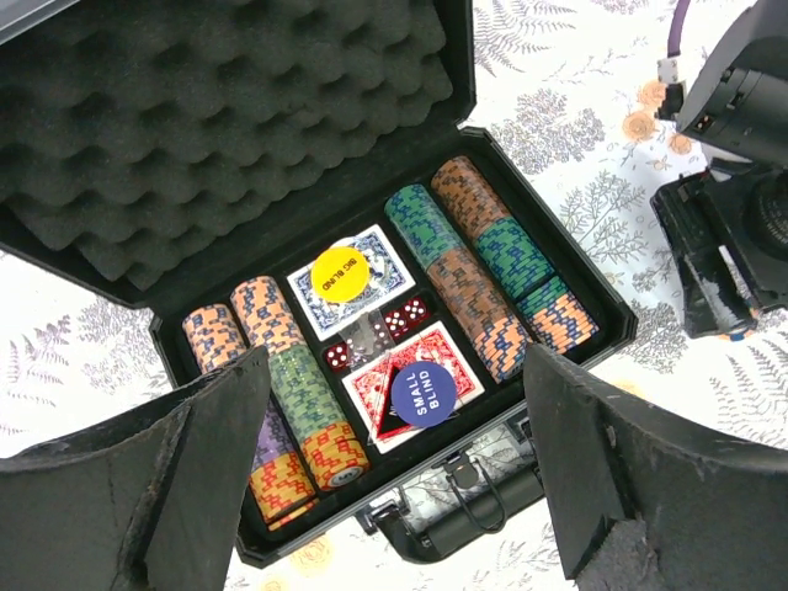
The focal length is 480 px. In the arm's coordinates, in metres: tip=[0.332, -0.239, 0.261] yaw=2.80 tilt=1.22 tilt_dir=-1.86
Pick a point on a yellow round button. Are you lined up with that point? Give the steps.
Yellow round button: at (340, 271)
Going straight down, the gripper lands at: (442, 423)
Gap right in the image ≈ -0.078 m
Gap up in the image ≈ 0.120 m
Image right, in the arm's axes = (cos(yaw), sin(yaw)) = (cos(2.80), sin(2.80)) = (-0.942, 0.335)
Image up, in the arm's axes = (-sin(yaw), cos(yaw)) = (-0.335, -0.942)
Move = gap right × image right + gap up × image up = -0.078 × (-0.942, 0.335) + 0.120 × (-0.335, -0.942) = (0.033, -0.139) m
New position = tip + move = (0.332, -0.239) + (0.033, -0.139) = (0.365, -0.378) m
Distance to move = √(0.033² + (-0.139)²) = 0.143 m
Lined up (within 0.02 m)? 0.143 ≥ 0.02, so no
